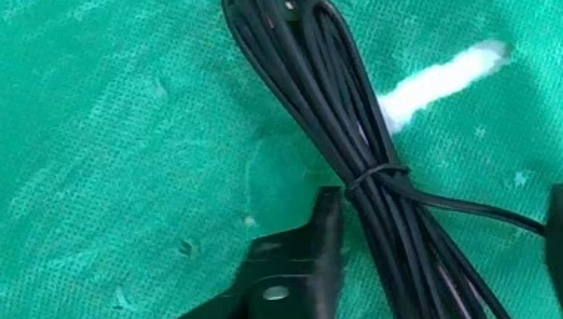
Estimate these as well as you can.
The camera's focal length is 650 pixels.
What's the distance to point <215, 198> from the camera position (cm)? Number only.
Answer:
17.9
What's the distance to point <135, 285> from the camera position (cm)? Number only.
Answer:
18.1
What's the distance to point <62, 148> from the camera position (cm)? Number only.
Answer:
18.3
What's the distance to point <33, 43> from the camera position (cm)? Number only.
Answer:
18.4
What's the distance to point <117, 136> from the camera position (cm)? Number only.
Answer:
18.2
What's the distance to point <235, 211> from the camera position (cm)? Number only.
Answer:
17.8
